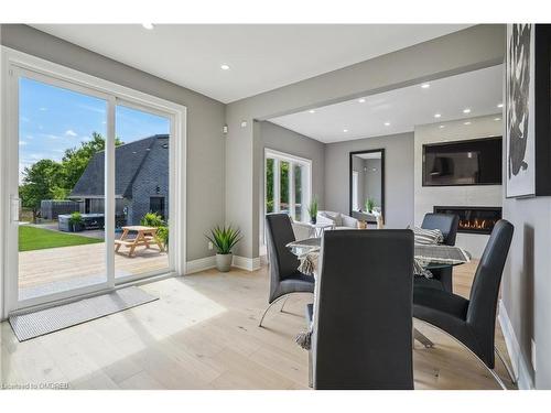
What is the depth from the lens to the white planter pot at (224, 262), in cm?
386.9
